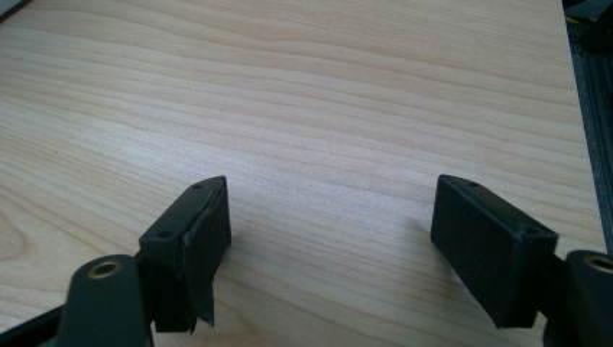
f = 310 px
> How far back from the lens is pixel (318, 101)?
Options: 502 mm | 264 mm | 139 mm
139 mm
> Could you estimate how far pixel (511, 313) is from the camera?
Options: 65 mm | 35 mm
65 mm
> Estimate the distance that separates pixel (193, 112) and pixel (77, 232).
Options: 37 mm | 62 mm
62 mm
> How far away from the viewer does pixel (224, 268) sit?
Options: 73 mm | 37 mm | 52 mm | 103 mm
103 mm
> Is pixel (77, 232) in front of pixel (193, 112), as seen from the camera?
Options: No | Yes
Yes
> What's the depth of pixel (166, 169) in this frame?
Options: 121 mm | 225 mm
121 mm
> Looking at this photo, what's the depth of pixel (74, 156)?
Options: 250 mm | 507 mm | 61 mm | 124 mm
124 mm
> How far from pixel (166, 169) is pixel (224, 268)?
Options: 82 mm | 46 mm
46 mm
